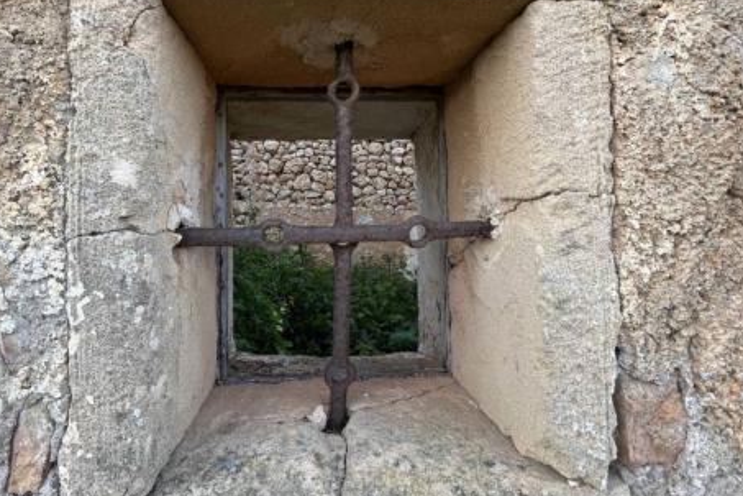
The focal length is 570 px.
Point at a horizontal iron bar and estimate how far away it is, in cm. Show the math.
Position in the image: (333, 234)
Edge pixels: (182, 237), (491, 230)
Size in the image = √((491 - 182)² + (237 - 230)²) = 309 px
Physical size ≈ 49.3 cm
Distance = focal length · physical size / size in the image = 570 · 49.3 / 309 = 90.9 cm
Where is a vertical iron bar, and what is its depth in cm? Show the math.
Position in the image: (341, 219)
Edge pixels: (338, 429), (348, 41)
Size in the image = √((348 - 338)² + (429 - 41)²) = 388 px
Physical size ≈ 63.5 cm
Distance = focal length · physical size / size in the image = 570 · 63.5 / 388 = 93.3 cm
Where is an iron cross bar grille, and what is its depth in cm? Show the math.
Position in the image: (337, 238)
Edge pixels: (327, 429), (346, 41)
Size in the image = √((346 - 327)² + (429 - 41)²) = 388 px
Physical size ≈ 63.0 cm
Distance = focal length · physical size / size in the image = 570 · 63.0 / 388 = 92.6 cm
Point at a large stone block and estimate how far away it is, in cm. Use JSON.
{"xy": [133, 243], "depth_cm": 75.6}
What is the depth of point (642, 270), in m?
0.798
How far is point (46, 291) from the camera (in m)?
0.747
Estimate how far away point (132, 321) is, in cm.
75.7
